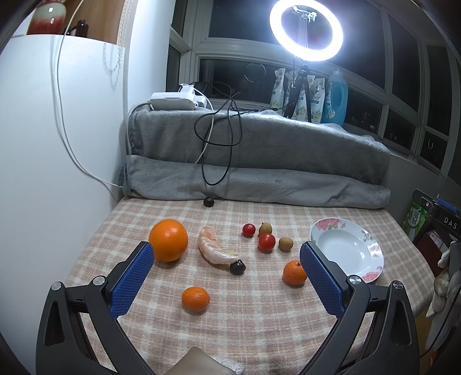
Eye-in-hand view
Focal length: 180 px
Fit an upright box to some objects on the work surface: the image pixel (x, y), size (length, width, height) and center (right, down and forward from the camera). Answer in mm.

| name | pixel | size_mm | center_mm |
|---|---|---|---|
| large orange fruit | [194, 298] | [34, 29, 30] | [-43, 147, 193] |
| dark round fruit | [238, 268] | [22, 15, 15] | [12, 126, 255] |
| peeled pomelo segment | [211, 249] | [92, 43, 27] | [-29, 100, 283] |
| red cherry tomato | [266, 241] | [29, 21, 26] | [63, 101, 297] |
| red cherry tomato | [248, 230] | [21, 18, 18] | [34, 84, 330] |

